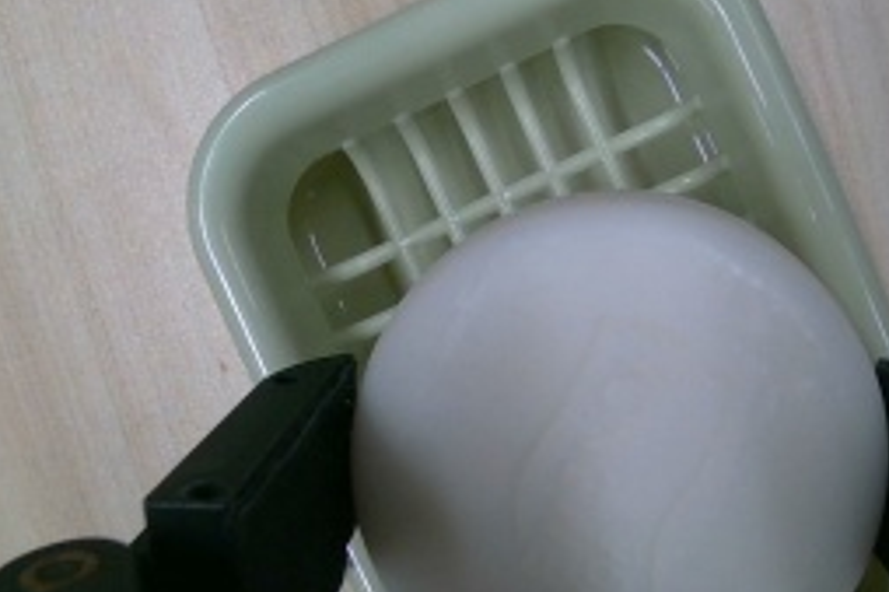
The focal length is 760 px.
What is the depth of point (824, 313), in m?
0.071
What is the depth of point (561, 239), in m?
0.071
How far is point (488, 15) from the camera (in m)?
0.100
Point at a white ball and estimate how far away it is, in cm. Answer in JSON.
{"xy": [621, 418], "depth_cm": 7.0}
